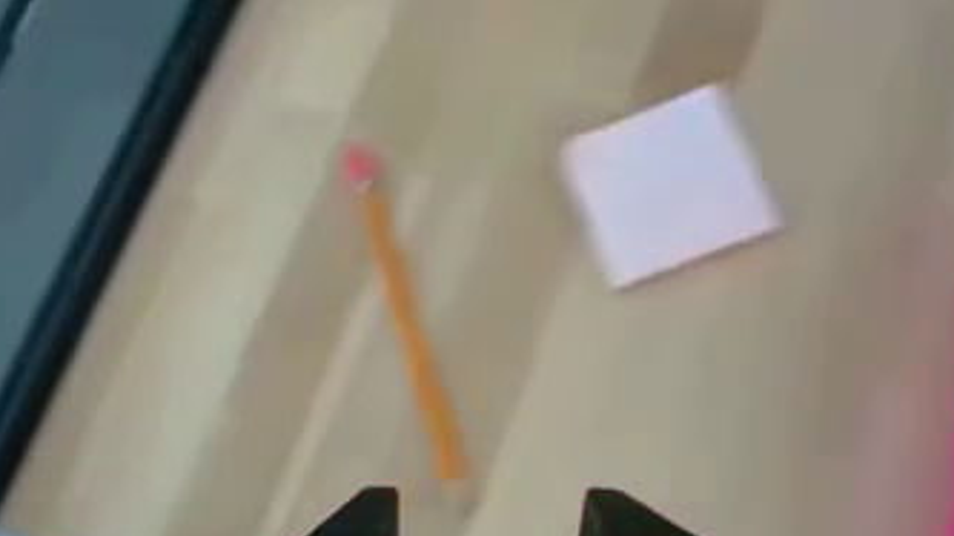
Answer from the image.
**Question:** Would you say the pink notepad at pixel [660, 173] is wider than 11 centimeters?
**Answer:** No.

